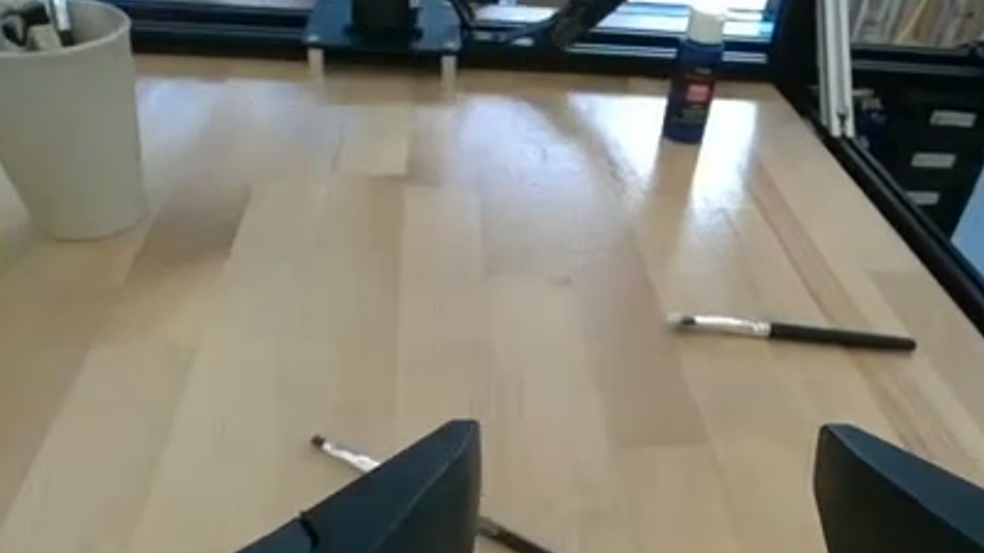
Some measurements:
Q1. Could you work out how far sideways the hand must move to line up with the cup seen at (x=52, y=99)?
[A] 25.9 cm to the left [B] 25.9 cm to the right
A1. [A]

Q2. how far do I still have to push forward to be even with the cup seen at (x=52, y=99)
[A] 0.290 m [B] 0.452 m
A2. [A]

